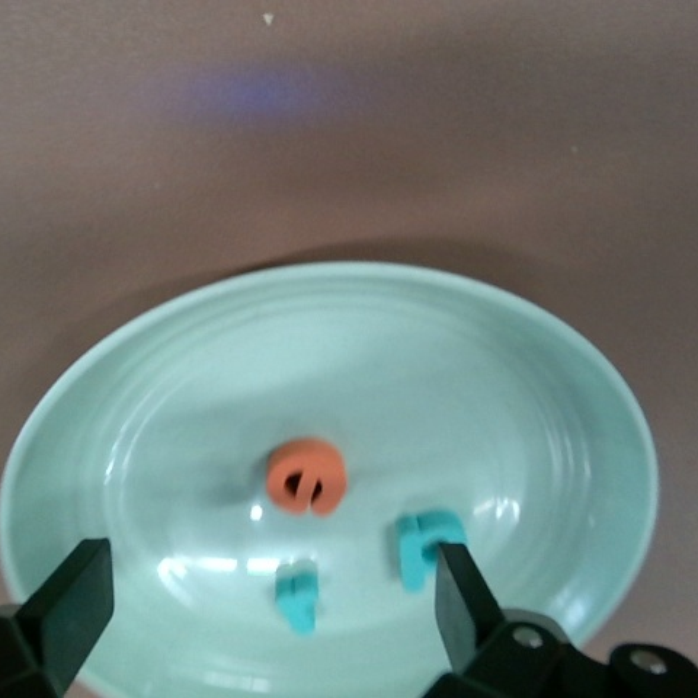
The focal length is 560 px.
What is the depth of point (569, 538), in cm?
19.1
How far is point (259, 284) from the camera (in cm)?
13.2
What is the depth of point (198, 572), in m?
0.20
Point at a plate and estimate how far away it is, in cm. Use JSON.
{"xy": [463, 403], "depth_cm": 17.3}
